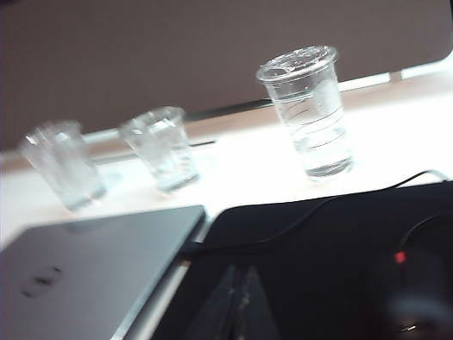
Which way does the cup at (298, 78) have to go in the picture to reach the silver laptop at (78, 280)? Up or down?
down
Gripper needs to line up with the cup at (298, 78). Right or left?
right
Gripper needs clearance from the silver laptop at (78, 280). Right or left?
right
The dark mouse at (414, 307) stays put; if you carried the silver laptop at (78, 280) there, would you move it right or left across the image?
right
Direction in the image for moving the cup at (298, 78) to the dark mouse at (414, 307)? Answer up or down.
down
